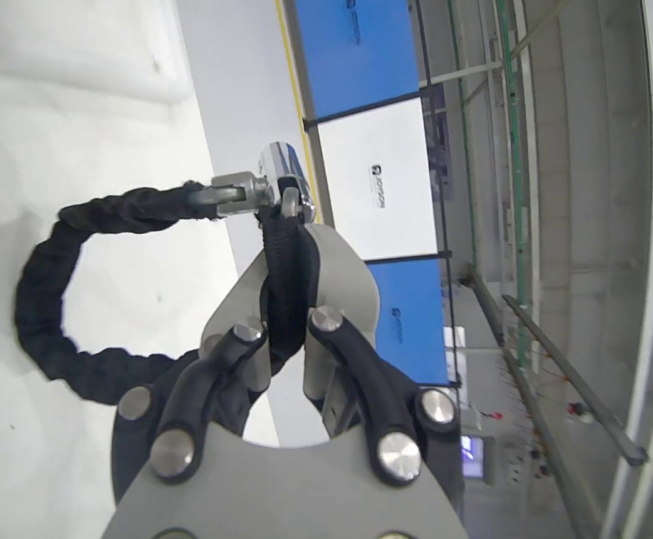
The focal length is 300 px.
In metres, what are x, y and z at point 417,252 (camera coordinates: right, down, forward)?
(0.848, -0.162, 2.964)

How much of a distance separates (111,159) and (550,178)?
17.230 feet

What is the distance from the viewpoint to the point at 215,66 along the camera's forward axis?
4.924ft

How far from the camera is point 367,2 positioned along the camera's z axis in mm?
2335

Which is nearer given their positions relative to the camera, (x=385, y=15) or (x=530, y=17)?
(x=385, y=15)

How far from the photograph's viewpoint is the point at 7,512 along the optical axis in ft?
0.66

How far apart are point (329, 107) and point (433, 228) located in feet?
4.90

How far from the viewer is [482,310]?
5.09 m

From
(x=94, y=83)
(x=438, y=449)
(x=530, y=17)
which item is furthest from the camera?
(x=530, y=17)

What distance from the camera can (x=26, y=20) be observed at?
187mm

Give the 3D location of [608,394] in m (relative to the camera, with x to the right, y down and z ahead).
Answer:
(4.147, 1.847, 4.593)

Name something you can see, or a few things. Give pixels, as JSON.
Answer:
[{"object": "black fabric-covered cable", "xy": [42, 306]}, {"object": "chrome cylinder", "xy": [282, 173]}]

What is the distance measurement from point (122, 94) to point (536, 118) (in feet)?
16.79

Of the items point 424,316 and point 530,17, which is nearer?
point 424,316

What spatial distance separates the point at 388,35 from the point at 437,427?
3104 mm

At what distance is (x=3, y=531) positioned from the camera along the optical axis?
0.646ft

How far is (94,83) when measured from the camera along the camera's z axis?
0.883 feet

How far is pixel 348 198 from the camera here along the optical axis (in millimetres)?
2966
